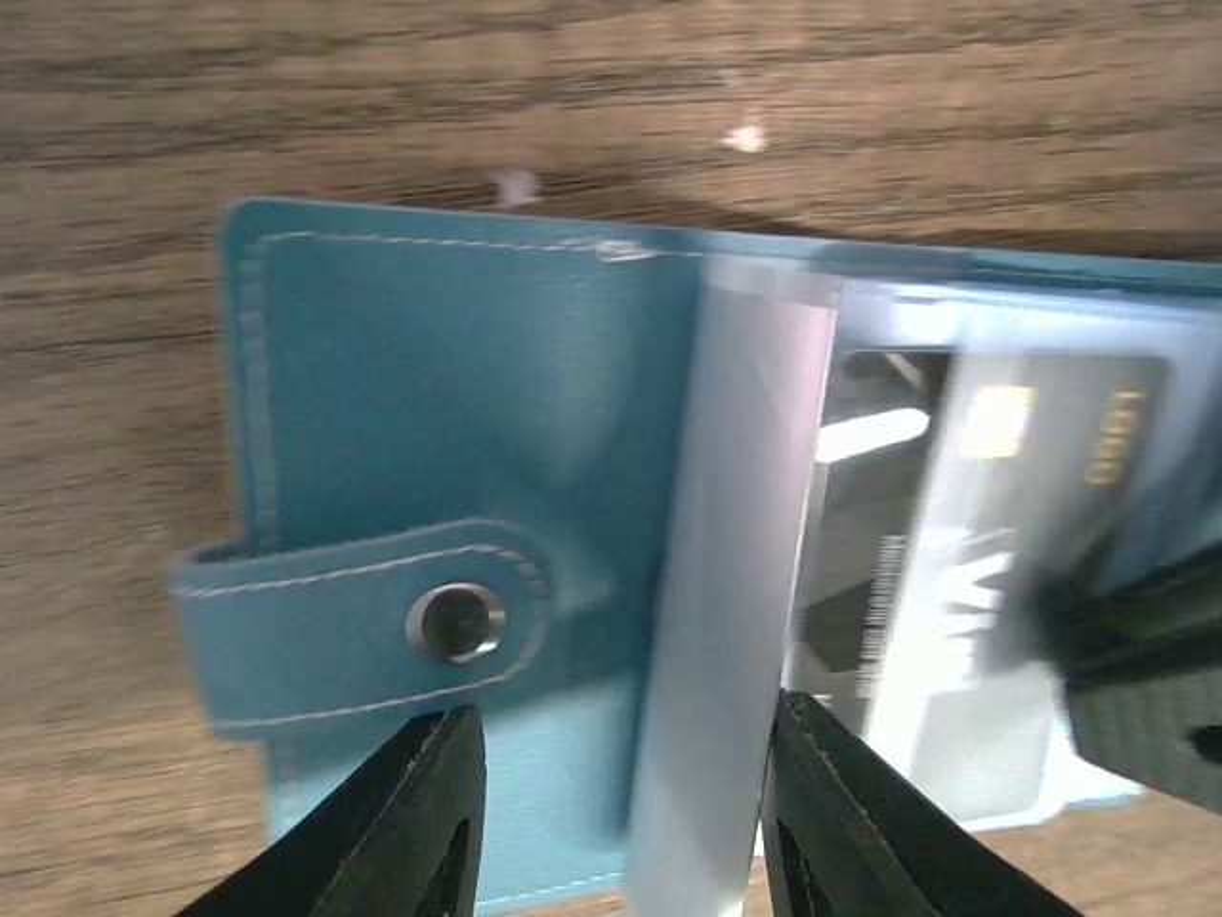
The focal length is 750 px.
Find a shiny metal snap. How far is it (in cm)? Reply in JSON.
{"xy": [455, 621], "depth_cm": 9.5}
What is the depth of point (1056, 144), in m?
0.112
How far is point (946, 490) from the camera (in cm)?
11.1
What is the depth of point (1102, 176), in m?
0.115
